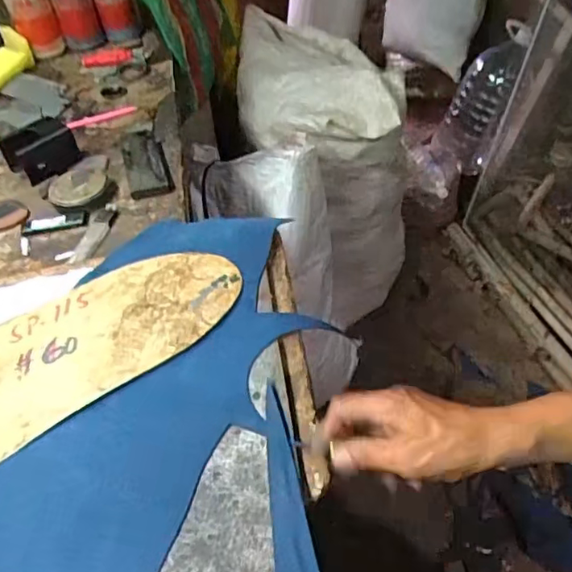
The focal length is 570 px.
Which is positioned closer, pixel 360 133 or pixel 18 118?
pixel 18 118

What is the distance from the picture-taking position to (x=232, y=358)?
0.548 metres

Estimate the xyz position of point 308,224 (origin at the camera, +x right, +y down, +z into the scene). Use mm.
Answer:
(45, -120, 1108)

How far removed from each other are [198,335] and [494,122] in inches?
57.12

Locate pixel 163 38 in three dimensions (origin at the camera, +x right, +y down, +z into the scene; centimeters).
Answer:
(-23.5, -47.9, 111.6)

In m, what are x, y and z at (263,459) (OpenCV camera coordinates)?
(-0.019, 0.146, 0.483)

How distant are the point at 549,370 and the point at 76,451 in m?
1.410

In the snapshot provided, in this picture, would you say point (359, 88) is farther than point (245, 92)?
No

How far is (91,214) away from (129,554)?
1.459 ft

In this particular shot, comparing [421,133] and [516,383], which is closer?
[516,383]

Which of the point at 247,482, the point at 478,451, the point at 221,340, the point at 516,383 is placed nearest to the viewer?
the point at 478,451

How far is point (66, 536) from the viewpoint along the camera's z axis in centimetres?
45.7

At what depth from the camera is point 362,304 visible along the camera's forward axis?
63.24 inches

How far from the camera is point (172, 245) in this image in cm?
66.4

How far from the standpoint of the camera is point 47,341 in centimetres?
57.9

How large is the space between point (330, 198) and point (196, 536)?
961mm

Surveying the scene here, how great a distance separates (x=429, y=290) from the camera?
1777 mm

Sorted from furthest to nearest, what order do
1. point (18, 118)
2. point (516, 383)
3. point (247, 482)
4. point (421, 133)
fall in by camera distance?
1. point (421, 133)
2. point (516, 383)
3. point (18, 118)
4. point (247, 482)

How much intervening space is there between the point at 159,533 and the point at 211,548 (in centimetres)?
4.2

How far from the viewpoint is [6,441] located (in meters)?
0.521

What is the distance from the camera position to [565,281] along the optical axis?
1.641 metres

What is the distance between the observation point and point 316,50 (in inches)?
53.36

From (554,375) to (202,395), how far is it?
134.2cm
